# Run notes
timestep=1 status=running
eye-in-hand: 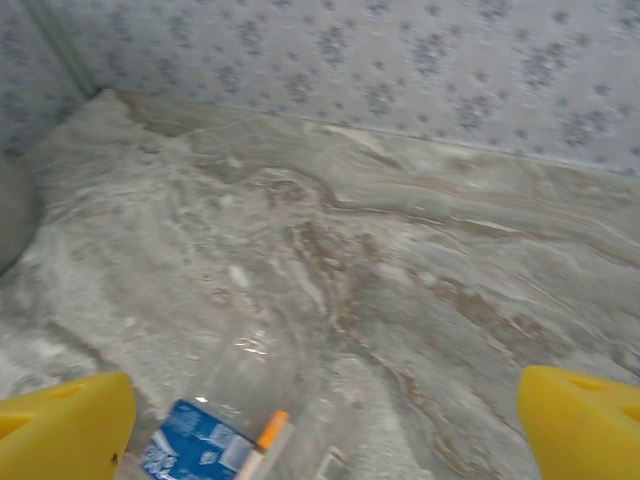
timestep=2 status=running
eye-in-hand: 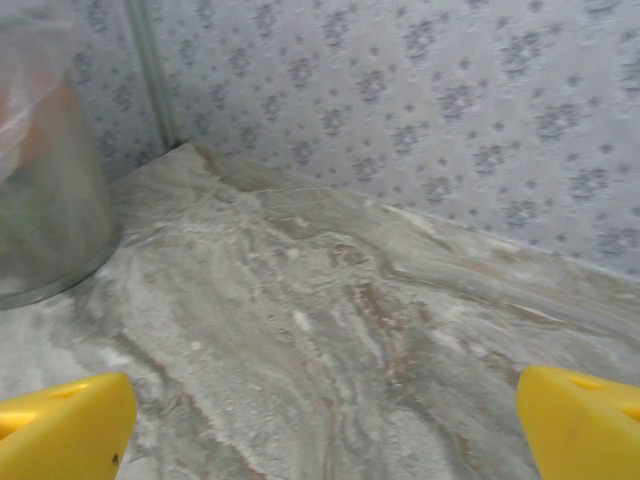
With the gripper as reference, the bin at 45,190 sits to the left.
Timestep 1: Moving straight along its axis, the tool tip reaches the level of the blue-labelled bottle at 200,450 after 9.7 centimetres.
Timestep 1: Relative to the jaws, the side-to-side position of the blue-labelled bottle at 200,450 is 7.8 centimetres left.
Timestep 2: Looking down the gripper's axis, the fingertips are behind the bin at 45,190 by 31.7 centimetres.
